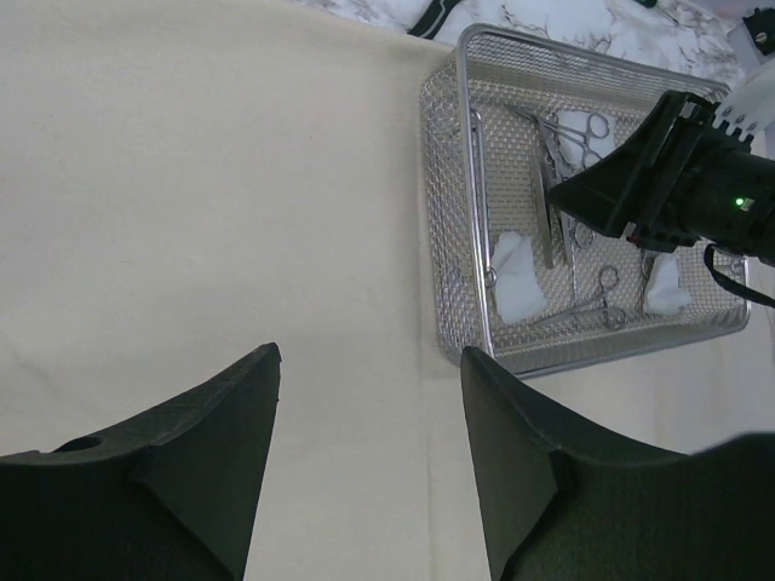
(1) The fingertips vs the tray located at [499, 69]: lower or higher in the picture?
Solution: Lower
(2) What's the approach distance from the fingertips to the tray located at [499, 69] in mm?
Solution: Approximately 310 mm
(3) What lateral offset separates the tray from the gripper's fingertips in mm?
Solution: Right 96 mm
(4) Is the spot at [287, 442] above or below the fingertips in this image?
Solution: Below
